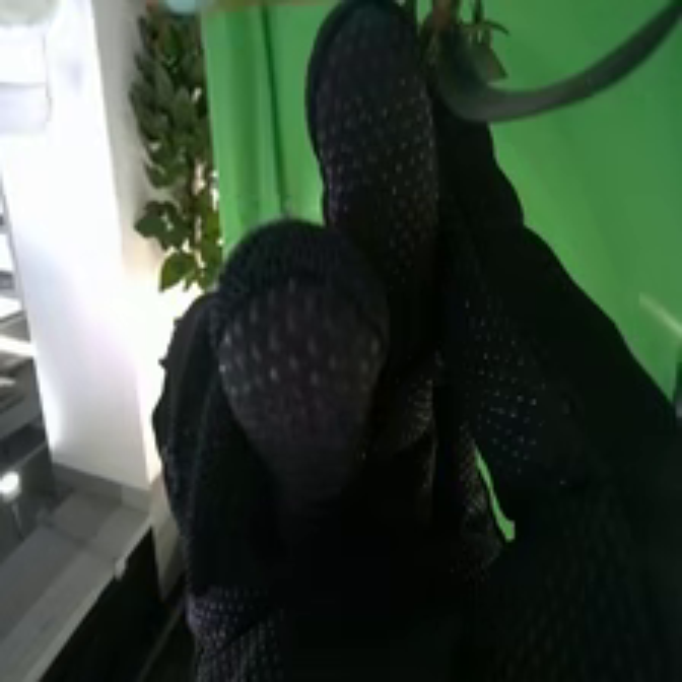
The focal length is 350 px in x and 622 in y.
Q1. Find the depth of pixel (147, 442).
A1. 300 centimeters

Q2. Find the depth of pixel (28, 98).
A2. 236 centimeters

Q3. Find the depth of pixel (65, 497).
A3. 328 centimeters

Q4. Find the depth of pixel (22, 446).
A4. 334 centimeters

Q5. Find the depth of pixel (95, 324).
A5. 283 centimeters

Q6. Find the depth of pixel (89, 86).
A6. 247 centimeters

